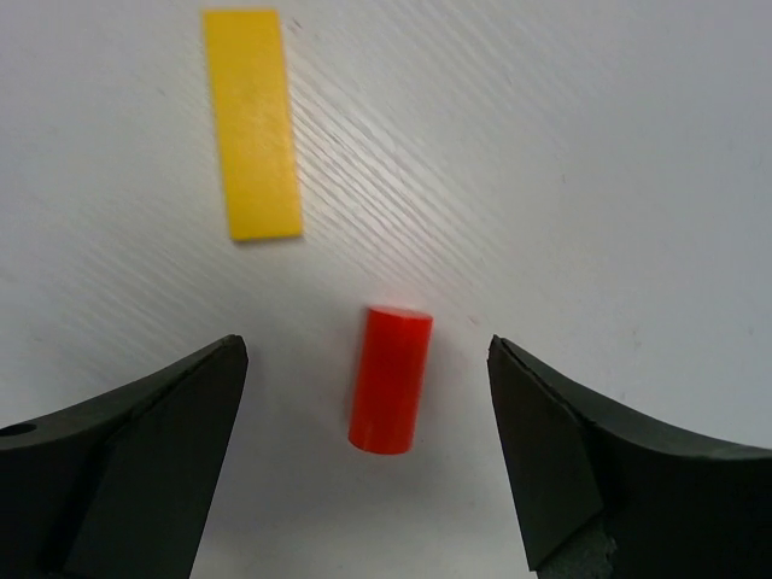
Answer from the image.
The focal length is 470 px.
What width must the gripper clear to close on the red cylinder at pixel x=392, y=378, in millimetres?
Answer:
It's about 25 millimetres across.
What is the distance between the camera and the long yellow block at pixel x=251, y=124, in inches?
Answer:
The depth is 6.2 inches.
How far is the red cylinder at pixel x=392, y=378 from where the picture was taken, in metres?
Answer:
Roughly 0.170 metres.
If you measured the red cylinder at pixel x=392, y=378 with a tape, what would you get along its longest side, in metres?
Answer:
About 0.053 metres, I think.
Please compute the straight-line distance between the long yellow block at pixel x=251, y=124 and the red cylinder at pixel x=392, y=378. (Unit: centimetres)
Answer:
approx 10.0 centimetres
